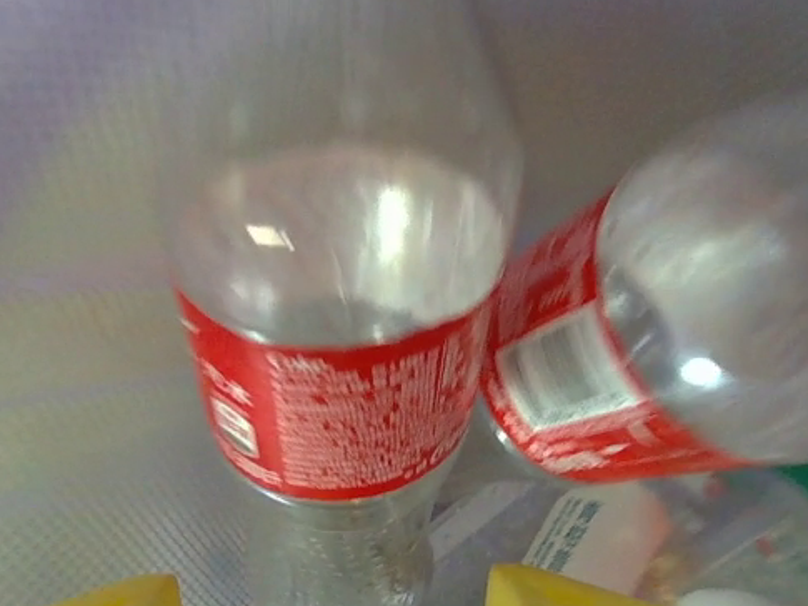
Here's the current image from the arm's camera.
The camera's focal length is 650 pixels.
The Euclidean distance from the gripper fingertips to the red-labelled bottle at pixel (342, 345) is 3.8 centimetres.
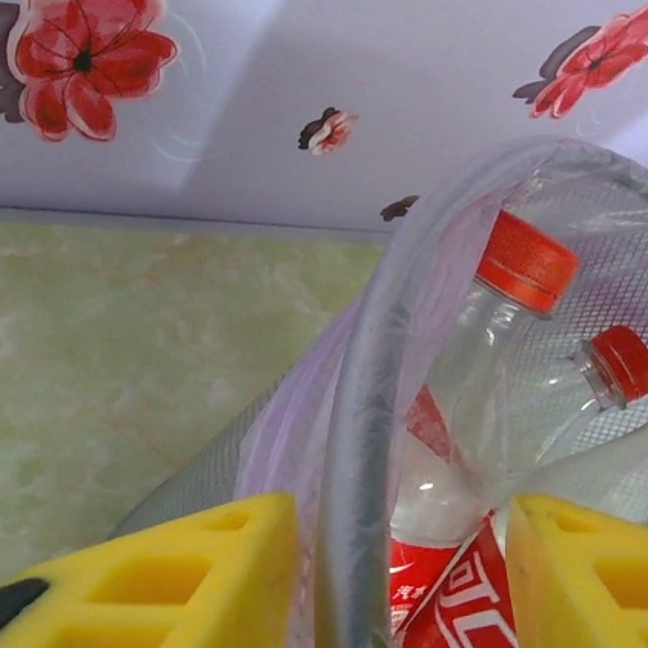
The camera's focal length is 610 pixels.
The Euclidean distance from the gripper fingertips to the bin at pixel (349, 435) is 1.9 centimetres.
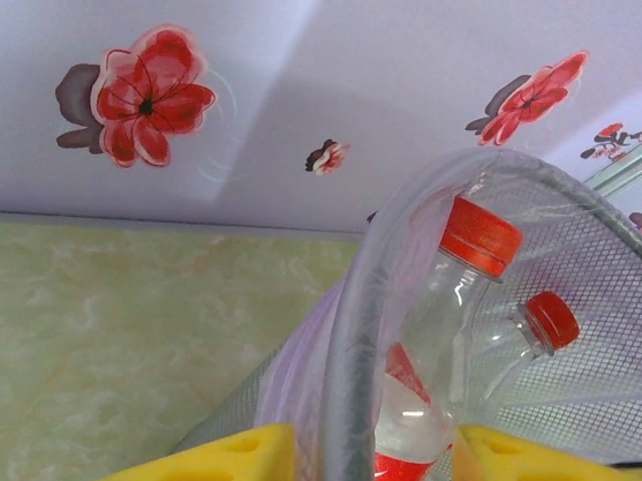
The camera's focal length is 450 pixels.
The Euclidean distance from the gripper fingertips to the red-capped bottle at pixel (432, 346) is 7.1 centimetres.
